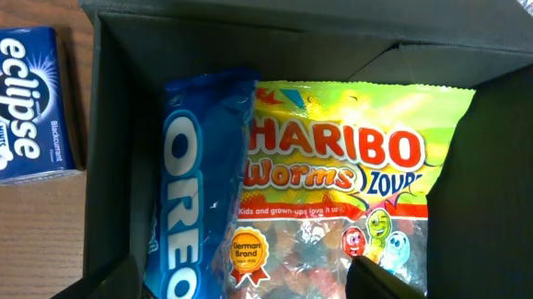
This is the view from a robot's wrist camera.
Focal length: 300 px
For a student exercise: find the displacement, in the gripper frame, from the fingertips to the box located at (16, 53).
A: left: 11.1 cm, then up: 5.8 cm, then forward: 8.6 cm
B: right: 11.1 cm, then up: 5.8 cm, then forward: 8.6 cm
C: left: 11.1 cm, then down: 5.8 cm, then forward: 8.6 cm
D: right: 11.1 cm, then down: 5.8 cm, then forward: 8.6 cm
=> A: left: 11.1 cm, then up: 5.8 cm, then forward: 8.6 cm
